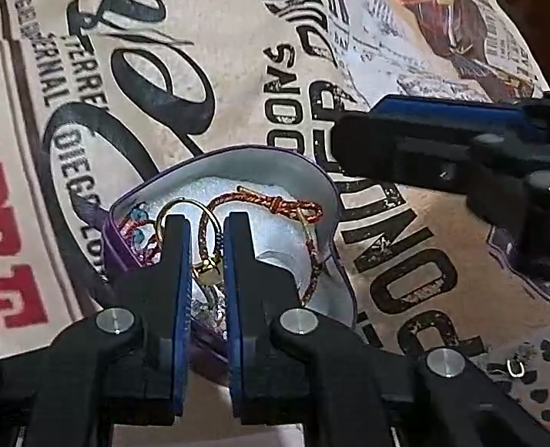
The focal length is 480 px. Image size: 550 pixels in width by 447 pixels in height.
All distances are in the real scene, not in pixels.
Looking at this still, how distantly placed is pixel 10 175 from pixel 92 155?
0.040 meters

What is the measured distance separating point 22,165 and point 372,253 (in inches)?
6.80

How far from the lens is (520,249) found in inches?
3.21

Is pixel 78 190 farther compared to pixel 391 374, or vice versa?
pixel 78 190

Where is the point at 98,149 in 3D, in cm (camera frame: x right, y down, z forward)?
(-8.1, -3.3, 20.7)

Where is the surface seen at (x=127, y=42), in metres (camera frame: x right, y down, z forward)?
(-0.079, -0.096, 0.233)

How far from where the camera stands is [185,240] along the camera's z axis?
11.2 cm

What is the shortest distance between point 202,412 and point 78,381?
4.41 inches

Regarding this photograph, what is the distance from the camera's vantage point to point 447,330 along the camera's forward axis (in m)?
0.194

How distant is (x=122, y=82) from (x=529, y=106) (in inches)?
7.30

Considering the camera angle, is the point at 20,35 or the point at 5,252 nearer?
the point at 5,252

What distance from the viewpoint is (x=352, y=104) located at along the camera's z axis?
29.0cm

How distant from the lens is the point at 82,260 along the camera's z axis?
0.186 meters

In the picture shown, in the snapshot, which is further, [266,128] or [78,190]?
[266,128]

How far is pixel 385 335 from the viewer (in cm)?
19.9

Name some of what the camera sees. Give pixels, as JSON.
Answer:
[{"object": "tangled red cord bracelet", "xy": [277, 205]}]

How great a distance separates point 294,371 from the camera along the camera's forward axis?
8.1 cm

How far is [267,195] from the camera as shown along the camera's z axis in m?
0.213
